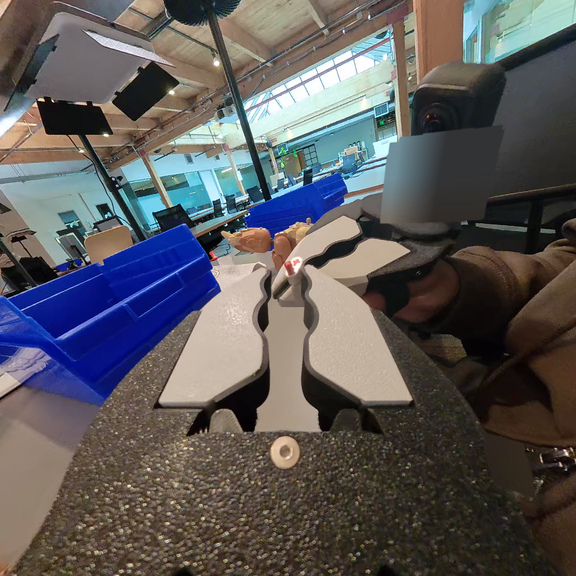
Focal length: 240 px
**What is the depth value of the red cross axle at x=289, y=268? [centimeters]**
About 14.2 centimeters

**What is the depth value of the spot at x=289, y=196? [centimeters]**
About 75.2 centimeters

**What is the depth value of the spot at x=202, y=72? [centimeters]**
About 497.4 centimeters

**What is the depth value of the spot at x=253, y=257? [centimeters]**
About 68.8 centimeters

